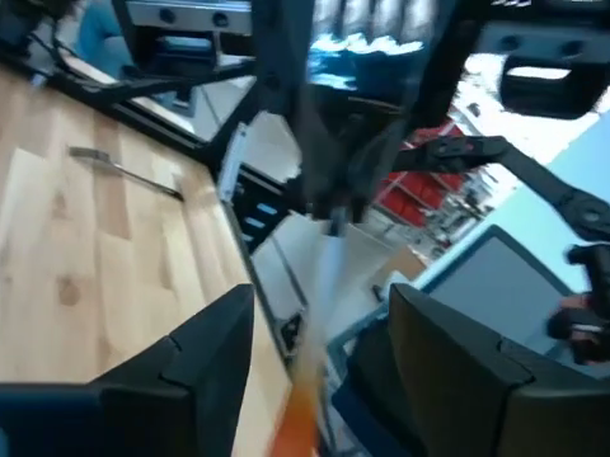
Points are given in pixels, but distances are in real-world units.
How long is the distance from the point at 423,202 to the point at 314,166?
5013 mm

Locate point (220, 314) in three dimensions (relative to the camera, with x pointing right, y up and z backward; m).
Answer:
(-0.017, -0.017, -0.083)

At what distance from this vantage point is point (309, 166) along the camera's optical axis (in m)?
0.107

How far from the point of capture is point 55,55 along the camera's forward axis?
60.6 centimetres

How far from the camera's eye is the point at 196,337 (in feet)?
0.236

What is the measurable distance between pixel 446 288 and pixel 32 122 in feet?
4.090

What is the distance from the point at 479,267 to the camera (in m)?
1.360

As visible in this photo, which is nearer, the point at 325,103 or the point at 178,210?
the point at 325,103

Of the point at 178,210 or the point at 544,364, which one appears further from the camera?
the point at 178,210

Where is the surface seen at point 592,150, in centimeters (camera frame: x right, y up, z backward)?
(205.7, 55.9, -300.1)

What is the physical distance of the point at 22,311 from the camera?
313 millimetres

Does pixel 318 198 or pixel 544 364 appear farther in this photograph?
pixel 318 198

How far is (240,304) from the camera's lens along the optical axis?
0.089 meters

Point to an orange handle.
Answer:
[300, 419]

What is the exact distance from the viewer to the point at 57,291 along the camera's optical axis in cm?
35.1

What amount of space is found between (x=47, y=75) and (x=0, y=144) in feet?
0.672

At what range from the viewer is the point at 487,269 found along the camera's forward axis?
1352mm

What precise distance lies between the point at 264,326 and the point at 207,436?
1.565 feet
